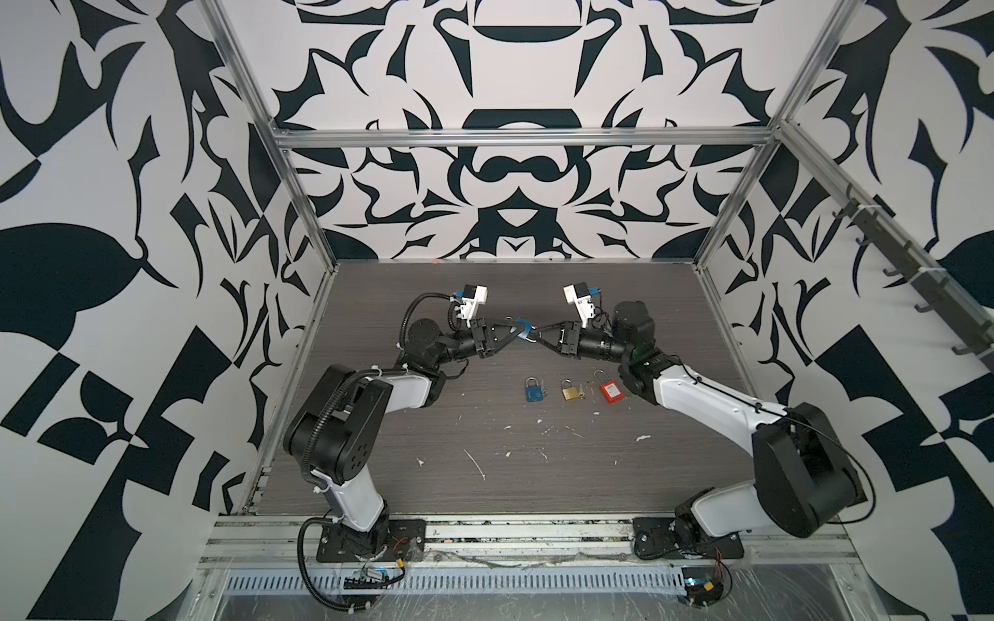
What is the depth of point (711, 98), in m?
0.91
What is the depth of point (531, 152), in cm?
100.6
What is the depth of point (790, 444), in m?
0.45
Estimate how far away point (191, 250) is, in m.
0.72
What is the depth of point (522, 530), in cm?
77.9
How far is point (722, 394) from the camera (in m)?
0.54
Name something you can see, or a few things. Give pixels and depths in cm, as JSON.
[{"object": "blue padlock", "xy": [535, 393], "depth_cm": 95.0}, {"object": "red safety padlock", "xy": [611, 395], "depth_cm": 93.6}, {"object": "brass padlock", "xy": [569, 392], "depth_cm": 96.5}, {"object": "white cable duct", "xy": [618, 578], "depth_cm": 72.3}, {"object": "aluminium base rail", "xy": [465, 539], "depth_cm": 76.6}]
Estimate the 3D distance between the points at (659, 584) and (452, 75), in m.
1.09
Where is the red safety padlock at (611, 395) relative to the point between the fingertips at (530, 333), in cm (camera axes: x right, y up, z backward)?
20.5, -16.1, -15.4
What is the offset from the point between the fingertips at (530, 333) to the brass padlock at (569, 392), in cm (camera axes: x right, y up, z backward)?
11.1, -15.9, -18.3
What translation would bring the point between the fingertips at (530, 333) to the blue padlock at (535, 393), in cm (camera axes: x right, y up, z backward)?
2.5, -15.8, -16.9
